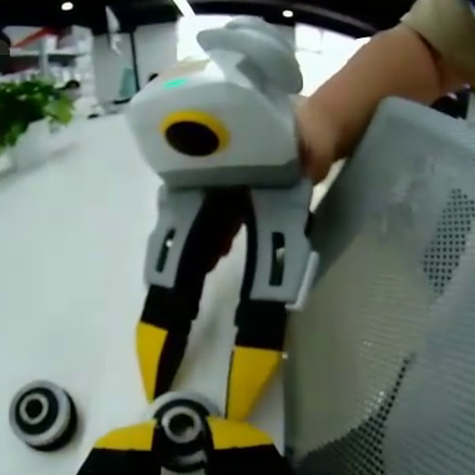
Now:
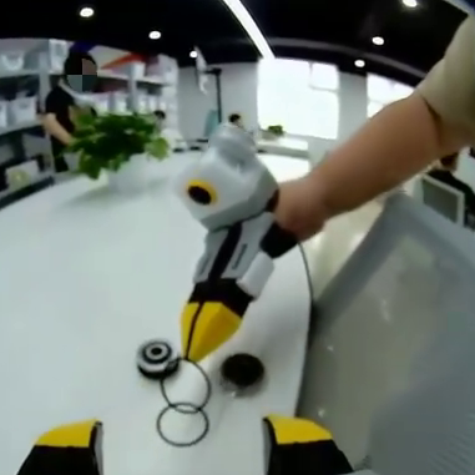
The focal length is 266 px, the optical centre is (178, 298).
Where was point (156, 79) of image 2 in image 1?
[69, 50]
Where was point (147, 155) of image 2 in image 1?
[49, 121]
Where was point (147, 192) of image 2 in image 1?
[52, 162]
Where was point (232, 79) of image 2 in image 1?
[149, 39]
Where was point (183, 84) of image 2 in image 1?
[98, 51]
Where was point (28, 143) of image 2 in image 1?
out of view
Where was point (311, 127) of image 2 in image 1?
hidden
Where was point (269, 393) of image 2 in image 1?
hidden
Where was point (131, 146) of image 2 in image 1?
[28, 114]
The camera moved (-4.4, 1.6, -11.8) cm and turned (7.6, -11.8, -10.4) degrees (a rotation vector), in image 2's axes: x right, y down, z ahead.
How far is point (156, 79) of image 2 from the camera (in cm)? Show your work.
In image 1: (69, 50)
Lens distortion: too large to triangulate
Depth by eye ~ 282.3 cm
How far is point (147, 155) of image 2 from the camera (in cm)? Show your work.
In image 1: (49, 121)
Lens distortion: too large to triangulate
Depth by eye ~ 79.9 cm
